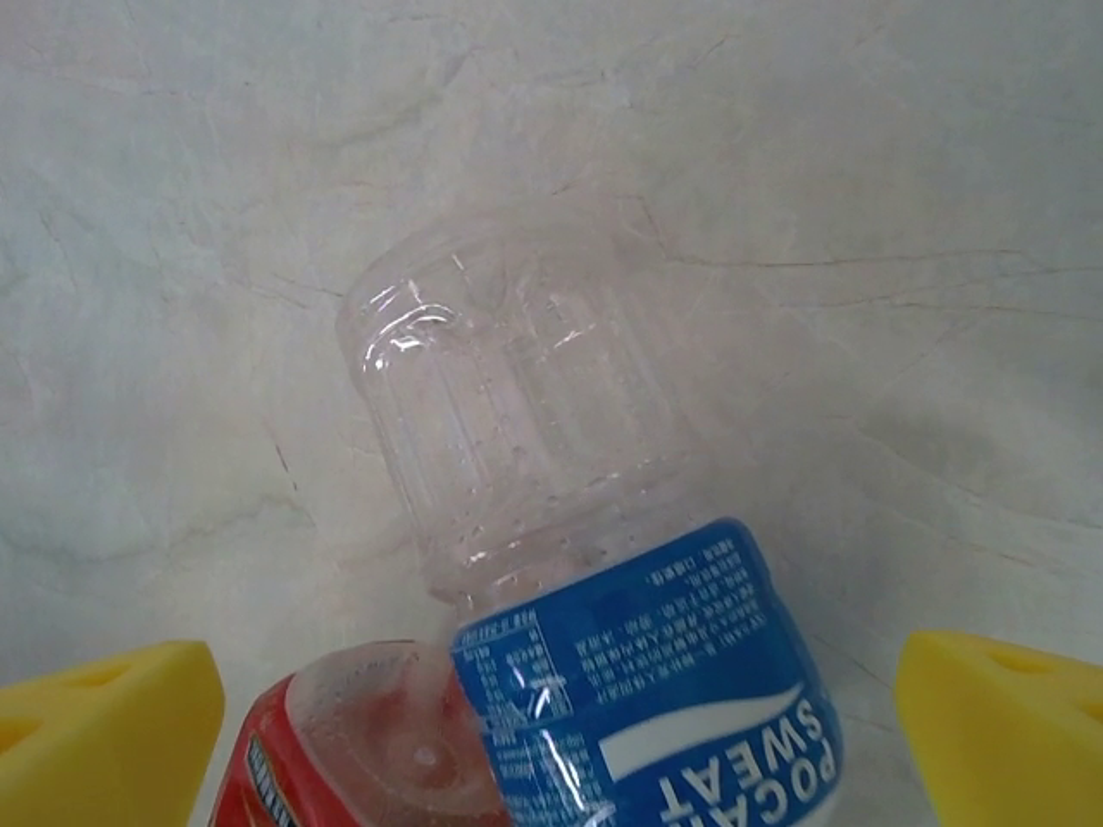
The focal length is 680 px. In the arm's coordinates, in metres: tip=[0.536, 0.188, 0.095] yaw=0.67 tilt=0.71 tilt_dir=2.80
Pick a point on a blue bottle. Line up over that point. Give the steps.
Blue bottle: at (655, 690)
Where the gripper would land: (590, 650)
Gap right in the image ≈ 0.009 m
Gap up in the image ≈ -0.006 m
Image right, in the arm's axes = (cos(yaw), sin(yaw)) = (cos(0.67), sin(0.67)) = (0.784, 0.621)
Image up, in the arm's axes = (-sin(yaw), cos(yaw)) = (-0.621, 0.784)
Move = gap right × image right + gap up × image up = 0.009 × (0.784, 0.621) + (-0.006) × (-0.621, 0.784) = (0.011, 0.001) m
Goal = tip + move = (0.536, 0.188) + (0.011, 0.001) = (0.547, 0.189) m
Distance to move = √(0.011² + 0.001²) = 0.011 m
Lined up before moving (within 0.02 m)? 0.011 < 0.02, so yes
